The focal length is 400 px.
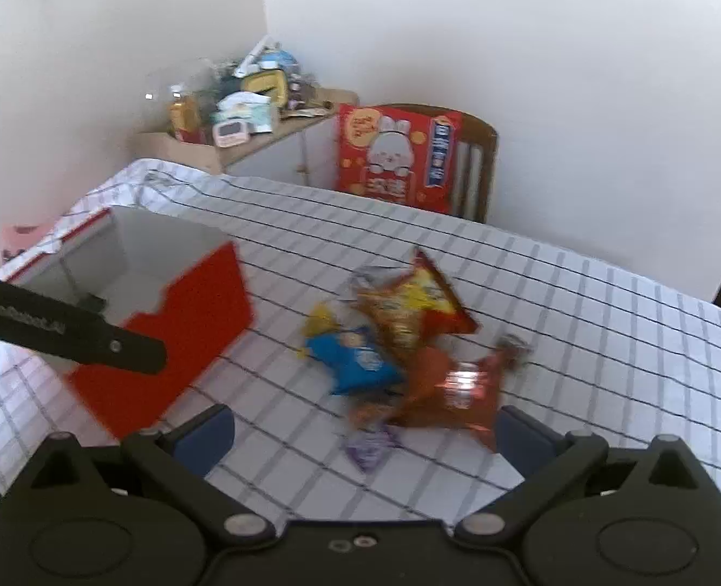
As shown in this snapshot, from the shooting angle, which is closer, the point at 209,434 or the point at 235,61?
the point at 209,434

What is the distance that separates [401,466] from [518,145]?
40.25 inches

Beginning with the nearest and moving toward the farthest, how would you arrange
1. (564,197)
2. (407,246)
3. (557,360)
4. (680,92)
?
(557,360), (407,246), (680,92), (564,197)

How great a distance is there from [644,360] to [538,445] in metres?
0.38

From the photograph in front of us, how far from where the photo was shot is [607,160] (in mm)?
922

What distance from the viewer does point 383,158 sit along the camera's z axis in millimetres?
1094

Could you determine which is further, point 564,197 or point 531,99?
point 564,197

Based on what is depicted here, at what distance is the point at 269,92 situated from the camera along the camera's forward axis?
1070 mm

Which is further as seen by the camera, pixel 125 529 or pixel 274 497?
pixel 274 497

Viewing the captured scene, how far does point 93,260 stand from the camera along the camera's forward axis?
1.590ft

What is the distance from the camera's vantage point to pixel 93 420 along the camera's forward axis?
331 millimetres

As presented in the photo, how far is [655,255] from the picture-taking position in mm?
976

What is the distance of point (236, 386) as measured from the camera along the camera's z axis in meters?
0.37

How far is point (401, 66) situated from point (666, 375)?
1081 millimetres

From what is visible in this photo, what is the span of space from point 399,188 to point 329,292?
2.358 feet

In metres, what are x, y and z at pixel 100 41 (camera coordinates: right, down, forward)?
(-0.636, -0.625, 0.689)

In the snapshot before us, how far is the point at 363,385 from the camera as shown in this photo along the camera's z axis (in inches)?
13.09

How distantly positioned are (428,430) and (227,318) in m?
0.23

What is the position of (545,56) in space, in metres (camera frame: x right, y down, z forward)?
(0.485, -0.636, 0.853)

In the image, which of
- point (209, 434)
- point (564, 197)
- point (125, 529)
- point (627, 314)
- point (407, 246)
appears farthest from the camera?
point (564, 197)

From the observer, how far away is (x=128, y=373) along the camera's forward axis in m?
0.30

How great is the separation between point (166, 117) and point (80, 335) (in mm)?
951

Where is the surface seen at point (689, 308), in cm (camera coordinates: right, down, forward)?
(44.6, 1.4, 41.2)
